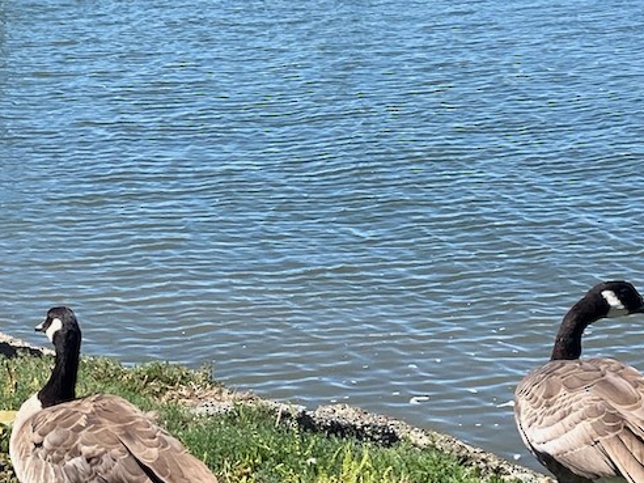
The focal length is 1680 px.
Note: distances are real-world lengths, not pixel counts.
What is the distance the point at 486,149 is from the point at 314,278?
16.3ft

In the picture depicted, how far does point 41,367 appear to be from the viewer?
1243cm

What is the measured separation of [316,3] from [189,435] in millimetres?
21210

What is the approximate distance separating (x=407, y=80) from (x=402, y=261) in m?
8.06

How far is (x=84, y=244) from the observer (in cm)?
1746

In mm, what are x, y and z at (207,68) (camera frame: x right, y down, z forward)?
(-1726, -2593, 25434)

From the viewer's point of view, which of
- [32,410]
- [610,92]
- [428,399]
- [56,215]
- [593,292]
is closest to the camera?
[32,410]

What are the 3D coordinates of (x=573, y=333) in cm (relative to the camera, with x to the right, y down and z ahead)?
(145, 54, 994)

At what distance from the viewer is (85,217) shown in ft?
60.3

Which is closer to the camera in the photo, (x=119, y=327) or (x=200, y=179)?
(x=119, y=327)

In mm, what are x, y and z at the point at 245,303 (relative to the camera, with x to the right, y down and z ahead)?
(-714, 574, 15739)

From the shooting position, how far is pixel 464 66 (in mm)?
25095

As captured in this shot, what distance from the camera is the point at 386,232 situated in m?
17.7

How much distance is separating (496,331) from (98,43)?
14.7m

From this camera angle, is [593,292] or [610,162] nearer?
[593,292]

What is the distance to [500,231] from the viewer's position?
17.6 m

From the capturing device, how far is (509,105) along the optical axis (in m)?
22.6

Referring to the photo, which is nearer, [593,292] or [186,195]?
[593,292]

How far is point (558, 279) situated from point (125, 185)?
5713mm

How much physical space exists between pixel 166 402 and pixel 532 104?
11497mm

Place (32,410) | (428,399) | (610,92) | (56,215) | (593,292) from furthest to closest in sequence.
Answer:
(610,92)
(56,215)
(428,399)
(593,292)
(32,410)

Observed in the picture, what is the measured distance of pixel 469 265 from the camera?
654 inches

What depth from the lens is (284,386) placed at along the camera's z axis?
13916mm
